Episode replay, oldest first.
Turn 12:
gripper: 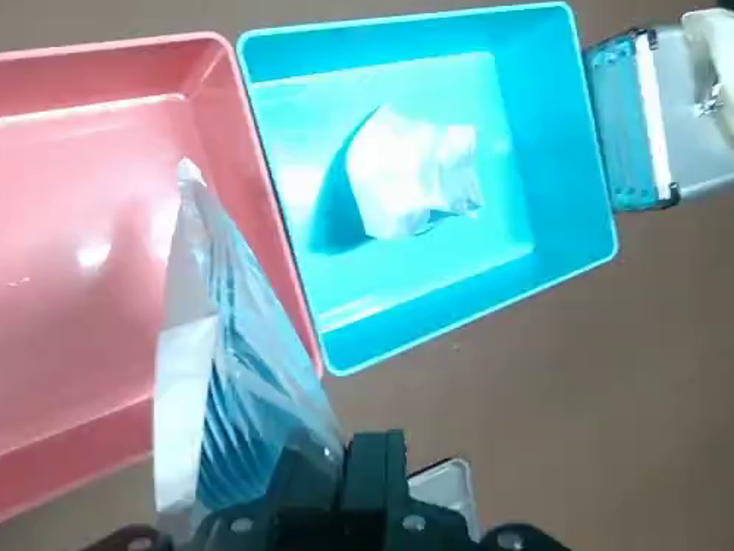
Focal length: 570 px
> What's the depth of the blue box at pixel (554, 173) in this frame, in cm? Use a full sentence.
Looking through the camera, the blue box at pixel (554, 173) is about 57.6 centimeters away.
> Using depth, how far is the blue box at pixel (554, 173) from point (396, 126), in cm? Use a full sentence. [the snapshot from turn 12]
In the real scene, the blue box at pixel (554, 173) and point (396, 126) are separated by 17.5 centimeters, point to point.
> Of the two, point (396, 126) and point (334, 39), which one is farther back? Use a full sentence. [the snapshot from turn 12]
Looking at point (396, 126) and point (334, 39), the one further back is point (396, 126).
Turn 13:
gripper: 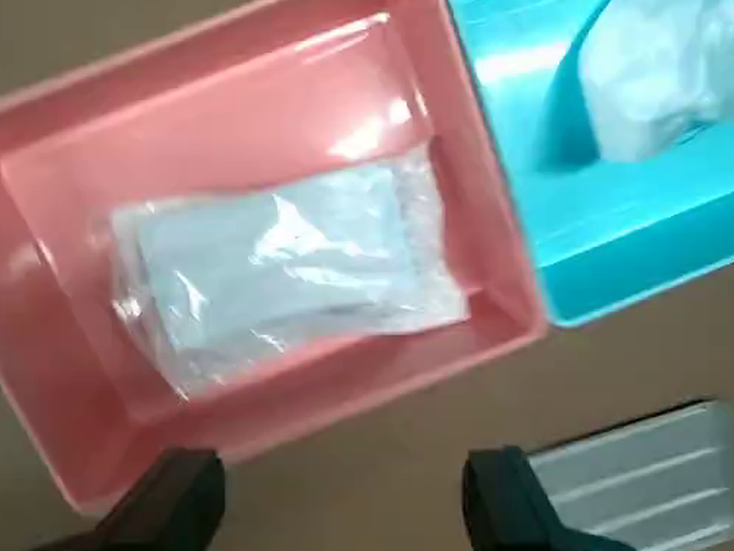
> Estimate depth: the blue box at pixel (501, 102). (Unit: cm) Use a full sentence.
The distance between the lens and the blue box at pixel (501, 102) is 42.5 centimeters.
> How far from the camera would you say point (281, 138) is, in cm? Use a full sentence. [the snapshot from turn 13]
Seen from the camera, point (281, 138) lies at a depth of 41.8 centimeters.
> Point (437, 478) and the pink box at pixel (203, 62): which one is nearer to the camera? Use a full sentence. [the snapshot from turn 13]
Looking at point (437, 478) and the pink box at pixel (203, 62), the camera sits closer to the pink box at pixel (203, 62).
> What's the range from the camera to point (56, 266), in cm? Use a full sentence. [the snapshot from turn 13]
Point (56, 266) sits 42.6 centimeters from the camera.
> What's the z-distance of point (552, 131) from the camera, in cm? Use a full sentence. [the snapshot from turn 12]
Point (552, 131) appears at a camera distance of 56.4 centimeters.
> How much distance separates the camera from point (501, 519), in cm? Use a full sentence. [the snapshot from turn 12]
In camera coordinates, point (501, 519) has a depth of 60.5 centimeters.
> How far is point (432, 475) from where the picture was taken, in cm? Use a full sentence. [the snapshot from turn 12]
In camera coordinates, point (432, 475) has a depth of 55.9 centimeters.
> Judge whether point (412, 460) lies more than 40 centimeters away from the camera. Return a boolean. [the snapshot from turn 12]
True
